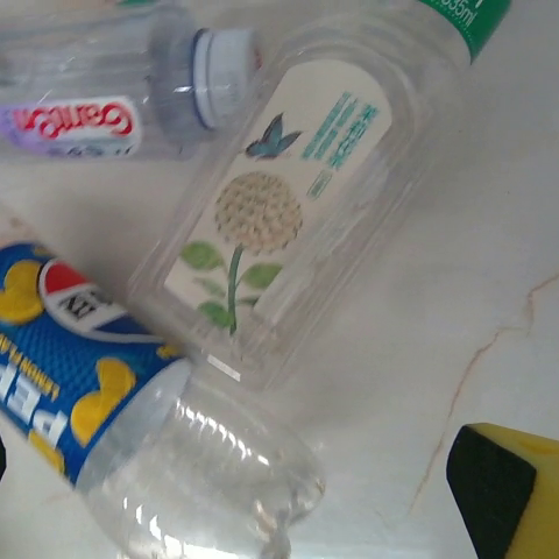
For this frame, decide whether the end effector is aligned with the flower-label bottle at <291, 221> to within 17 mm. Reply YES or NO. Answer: NO
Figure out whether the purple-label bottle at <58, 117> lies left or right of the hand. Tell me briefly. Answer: My answer: left.
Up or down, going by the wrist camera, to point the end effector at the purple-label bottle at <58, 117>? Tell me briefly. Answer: Shift up.
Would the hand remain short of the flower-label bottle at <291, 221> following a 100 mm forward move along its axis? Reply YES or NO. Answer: NO
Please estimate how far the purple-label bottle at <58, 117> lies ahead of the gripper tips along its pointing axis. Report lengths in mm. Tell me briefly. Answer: Roughly 97 mm ahead of the tips.
